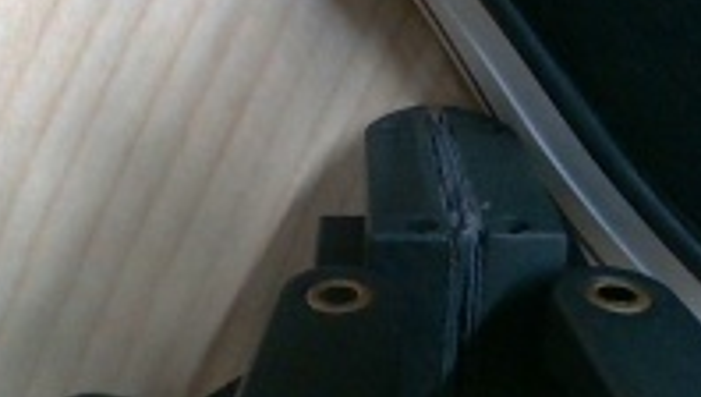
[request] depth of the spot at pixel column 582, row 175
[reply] 9.3 cm
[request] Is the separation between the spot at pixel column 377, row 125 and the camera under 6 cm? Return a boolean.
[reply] false
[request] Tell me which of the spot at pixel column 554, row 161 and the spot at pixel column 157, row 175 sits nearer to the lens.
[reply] the spot at pixel column 554, row 161
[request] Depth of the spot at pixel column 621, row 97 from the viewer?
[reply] 8.9 cm
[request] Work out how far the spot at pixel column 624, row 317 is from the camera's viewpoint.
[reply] 7.0 cm
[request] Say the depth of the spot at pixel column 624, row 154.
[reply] 9.0 cm
